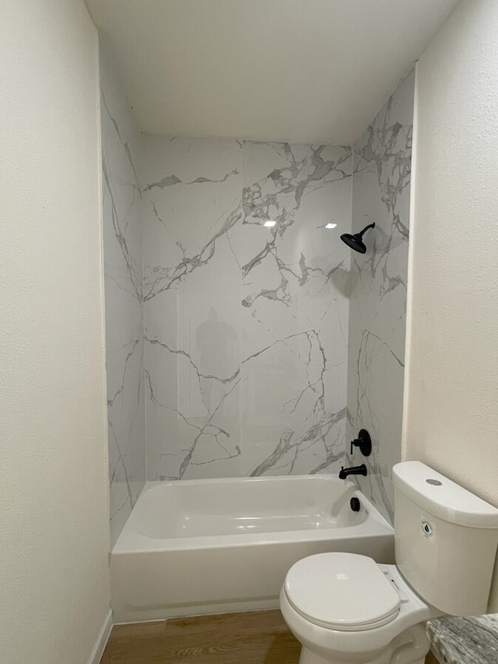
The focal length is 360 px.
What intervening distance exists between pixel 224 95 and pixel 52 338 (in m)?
1.50

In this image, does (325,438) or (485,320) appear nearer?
(485,320)

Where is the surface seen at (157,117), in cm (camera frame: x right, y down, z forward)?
(-51, -118, 204)

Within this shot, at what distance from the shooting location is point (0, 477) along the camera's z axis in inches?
30.7

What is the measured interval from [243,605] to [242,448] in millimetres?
877

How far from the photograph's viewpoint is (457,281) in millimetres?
1279

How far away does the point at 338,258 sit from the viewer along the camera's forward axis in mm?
2388

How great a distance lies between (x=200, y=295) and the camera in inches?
90.4

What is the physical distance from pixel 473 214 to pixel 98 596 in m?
2.01

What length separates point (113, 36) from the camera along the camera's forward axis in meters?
1.49

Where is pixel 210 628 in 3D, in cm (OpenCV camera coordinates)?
(-17, 133, 154)

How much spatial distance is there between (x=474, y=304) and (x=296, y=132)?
1.56 meters

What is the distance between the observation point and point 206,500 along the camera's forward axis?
2.26 m

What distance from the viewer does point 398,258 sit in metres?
1.72

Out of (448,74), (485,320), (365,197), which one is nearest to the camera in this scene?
(485,320)

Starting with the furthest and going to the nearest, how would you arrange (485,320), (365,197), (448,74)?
1. (365,197)
2. (448,74)
3. (485,320)

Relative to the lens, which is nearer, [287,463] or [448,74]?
[448,74]

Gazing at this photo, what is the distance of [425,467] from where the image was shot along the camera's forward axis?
137 cm

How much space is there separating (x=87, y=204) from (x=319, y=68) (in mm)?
1176

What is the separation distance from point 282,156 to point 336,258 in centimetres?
73

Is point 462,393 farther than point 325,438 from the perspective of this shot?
No

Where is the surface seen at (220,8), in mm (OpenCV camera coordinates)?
(-103, -1150, 1332)

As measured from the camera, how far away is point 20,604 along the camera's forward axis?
2.75ft
